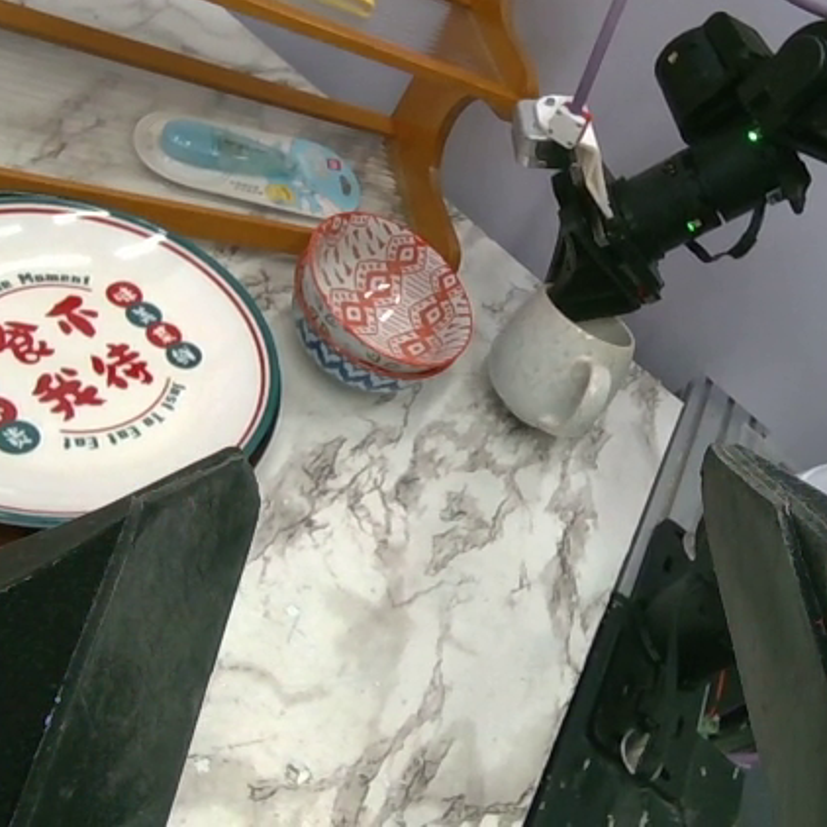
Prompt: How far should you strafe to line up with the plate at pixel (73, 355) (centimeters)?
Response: 21.6cm to the left

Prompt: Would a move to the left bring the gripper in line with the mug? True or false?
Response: false

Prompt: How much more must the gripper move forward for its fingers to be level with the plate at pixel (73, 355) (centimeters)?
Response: approx. 17.3cm

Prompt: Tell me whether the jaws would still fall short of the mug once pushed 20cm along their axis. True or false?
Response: true

